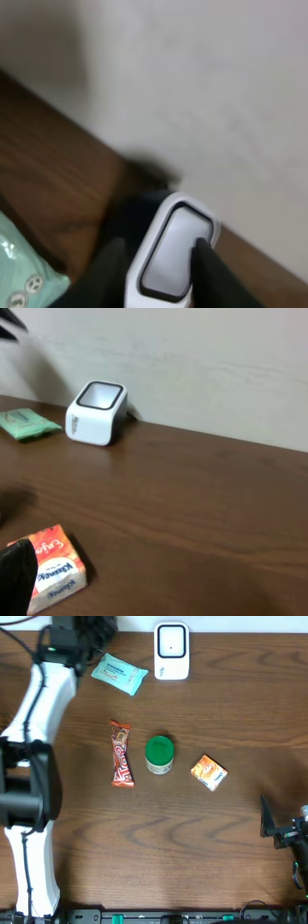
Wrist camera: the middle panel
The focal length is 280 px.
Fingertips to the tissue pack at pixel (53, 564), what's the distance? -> Approximately 19 centimeters
